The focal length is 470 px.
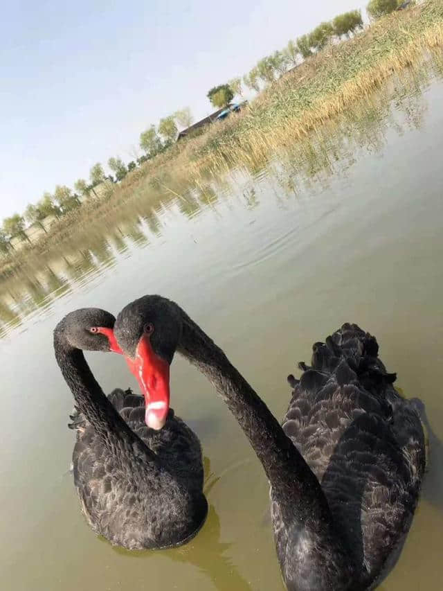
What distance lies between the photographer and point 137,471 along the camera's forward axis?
3.20 metres

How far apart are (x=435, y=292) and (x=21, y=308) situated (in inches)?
514

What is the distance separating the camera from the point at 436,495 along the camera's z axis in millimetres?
2596

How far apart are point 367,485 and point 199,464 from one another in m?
1.52

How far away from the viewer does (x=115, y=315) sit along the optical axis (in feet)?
25.3

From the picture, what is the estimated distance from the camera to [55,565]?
3.52m

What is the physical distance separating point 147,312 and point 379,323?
9.88ft

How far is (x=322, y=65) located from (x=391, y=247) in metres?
17.6

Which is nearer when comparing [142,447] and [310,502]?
[310,502]

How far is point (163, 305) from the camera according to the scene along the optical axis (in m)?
1.87

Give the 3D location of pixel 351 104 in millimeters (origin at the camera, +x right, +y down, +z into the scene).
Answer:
(3771, -5501, 13625)

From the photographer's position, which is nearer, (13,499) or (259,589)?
(259,589)

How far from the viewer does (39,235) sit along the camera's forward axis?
44.5m

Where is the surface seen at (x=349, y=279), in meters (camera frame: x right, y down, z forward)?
(1.41, -0.17, 5.17)

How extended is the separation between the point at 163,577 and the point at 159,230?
436 inches

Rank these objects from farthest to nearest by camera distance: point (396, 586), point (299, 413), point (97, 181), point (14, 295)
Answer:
point (97, 181)
point (14, 295)
point (299, 413)
point (396, 586)

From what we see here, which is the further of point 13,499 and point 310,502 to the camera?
point 13,499

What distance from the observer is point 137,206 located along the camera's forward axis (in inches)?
994

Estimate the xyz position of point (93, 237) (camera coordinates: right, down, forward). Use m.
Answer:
(-6.18, -2.81, 22.81)

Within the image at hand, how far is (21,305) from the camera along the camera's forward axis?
15.0m

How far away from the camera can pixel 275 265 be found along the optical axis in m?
6.53

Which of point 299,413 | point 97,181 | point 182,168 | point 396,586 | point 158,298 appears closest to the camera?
point 158,298

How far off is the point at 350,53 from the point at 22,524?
1948 centimetres
